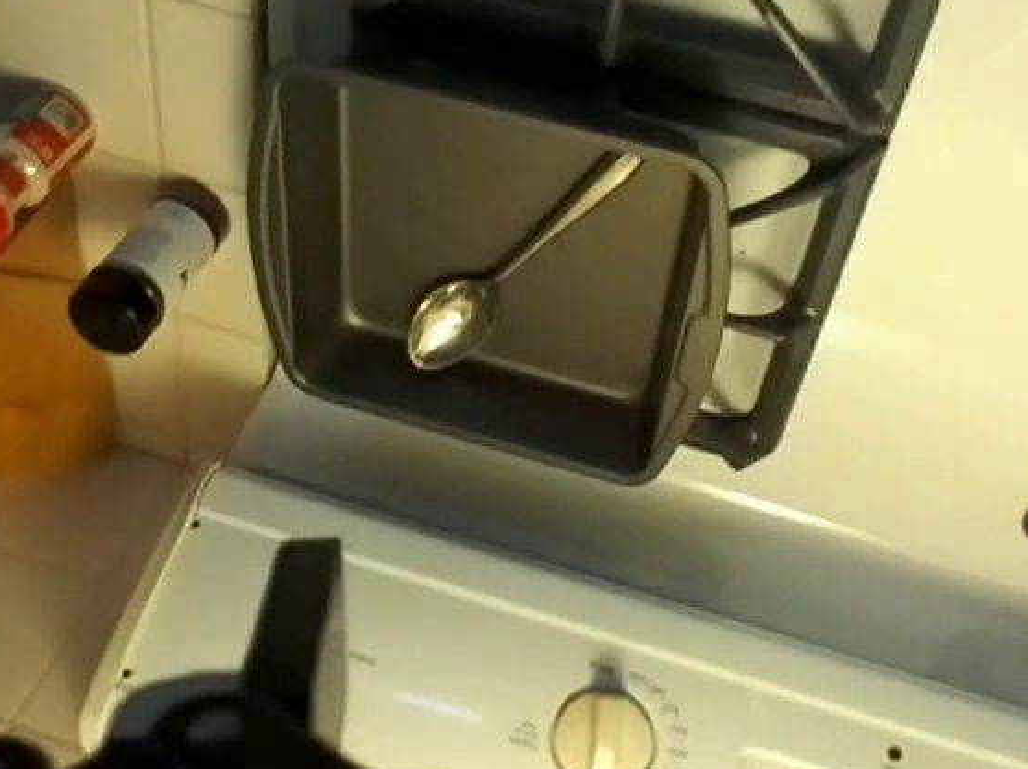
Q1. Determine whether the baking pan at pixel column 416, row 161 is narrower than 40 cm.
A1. yep

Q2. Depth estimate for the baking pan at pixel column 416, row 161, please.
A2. about 69.6 cm

